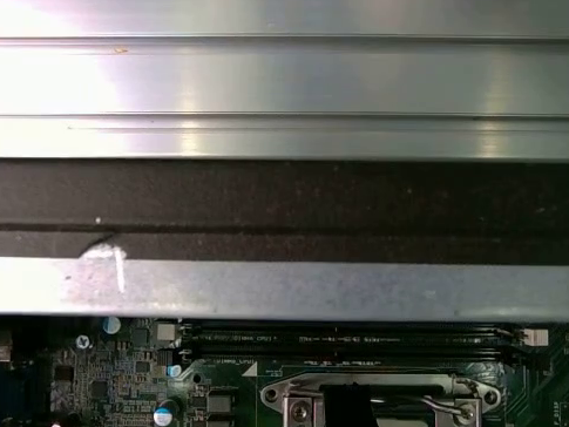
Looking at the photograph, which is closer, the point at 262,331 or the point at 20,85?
the point at 262,331

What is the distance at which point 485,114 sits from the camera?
226 millimetres

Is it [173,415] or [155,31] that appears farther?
[155,31]

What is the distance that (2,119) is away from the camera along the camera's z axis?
0.24 meters

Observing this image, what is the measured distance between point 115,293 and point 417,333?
0.17 meters

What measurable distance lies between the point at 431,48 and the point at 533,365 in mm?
155

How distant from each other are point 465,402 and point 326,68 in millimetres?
167

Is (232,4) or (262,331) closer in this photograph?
(262,331)

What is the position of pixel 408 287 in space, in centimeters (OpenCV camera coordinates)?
(1.5, 0.9, 5.4)

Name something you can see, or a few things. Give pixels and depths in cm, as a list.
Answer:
- case wall (304,285): 5.4 cm
- silvery cpu cover (398,381): 19.5 cm

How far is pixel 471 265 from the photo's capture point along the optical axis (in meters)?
0.05

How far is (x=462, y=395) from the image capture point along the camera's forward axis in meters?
0.19

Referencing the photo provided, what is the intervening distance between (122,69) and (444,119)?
6.43 inches

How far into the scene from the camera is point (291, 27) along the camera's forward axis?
233 mm

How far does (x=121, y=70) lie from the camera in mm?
238

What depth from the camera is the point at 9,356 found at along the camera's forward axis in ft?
0.59

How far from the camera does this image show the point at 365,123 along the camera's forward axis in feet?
0.76

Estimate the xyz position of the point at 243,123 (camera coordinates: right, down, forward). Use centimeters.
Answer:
(-2.0, -4.5, 23.6)
